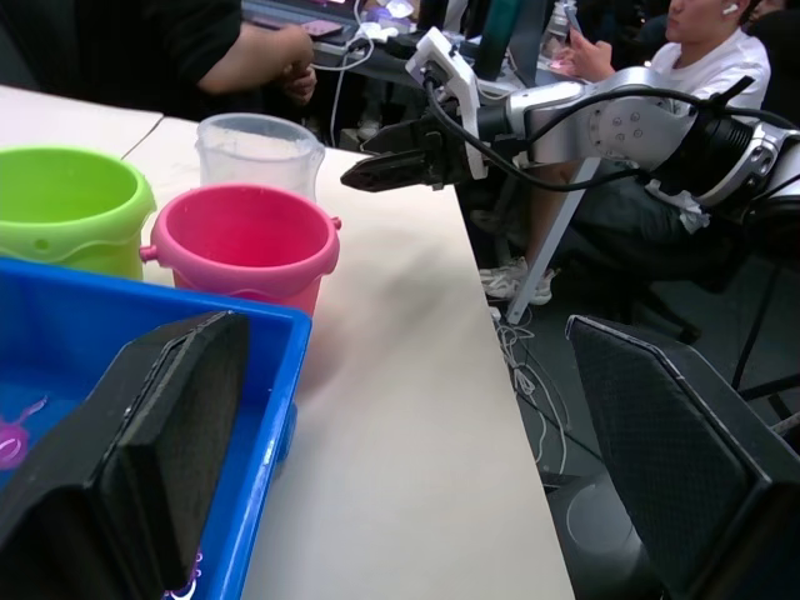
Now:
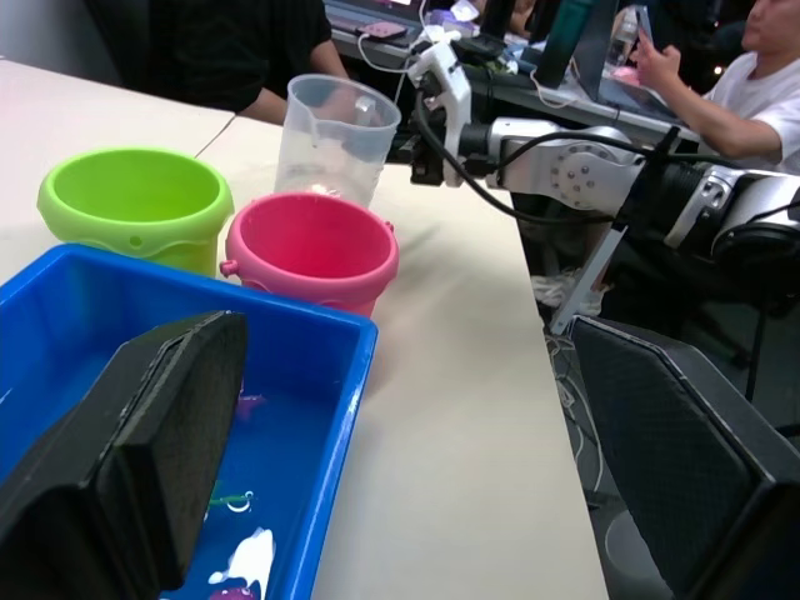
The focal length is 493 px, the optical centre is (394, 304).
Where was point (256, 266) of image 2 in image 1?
[178, 264]
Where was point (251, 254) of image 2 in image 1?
[172, 251]
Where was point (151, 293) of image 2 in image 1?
[61, 299]
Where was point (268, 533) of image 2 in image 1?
hidden
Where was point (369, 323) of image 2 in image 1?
[302, 315]
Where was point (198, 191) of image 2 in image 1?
[113, 188]
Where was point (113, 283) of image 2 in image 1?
[15, 291]
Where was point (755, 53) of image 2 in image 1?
[678, 43]
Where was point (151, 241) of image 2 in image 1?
[61, 244]
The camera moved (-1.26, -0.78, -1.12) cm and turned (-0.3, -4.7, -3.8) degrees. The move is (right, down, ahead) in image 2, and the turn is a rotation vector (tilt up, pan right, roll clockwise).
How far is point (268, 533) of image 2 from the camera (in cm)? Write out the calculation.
Same point in image 1: hidden, so can't triangulate
Depth by eye ≈ 22.3 cm
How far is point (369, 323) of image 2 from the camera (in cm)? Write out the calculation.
Same point in image 1: (302, 315)
Lens distortion: small
With the camera's turn undone = (302, 315) rotated by (0.3, 4.7, 3.8) degrees = (343, 308)
Shift in x = 343 − 369 = -26 px
Pixels from centre = 343 − 394 = -51 px
Depth = (focal length × move right − pixels from centre × move ahead) / shift = (493 × (-1.26) − (-51) × (-1.12)) / (-26) = (-621.18 − 57.12) / (-26) = -678.3 / (-26) = 26.1 cm
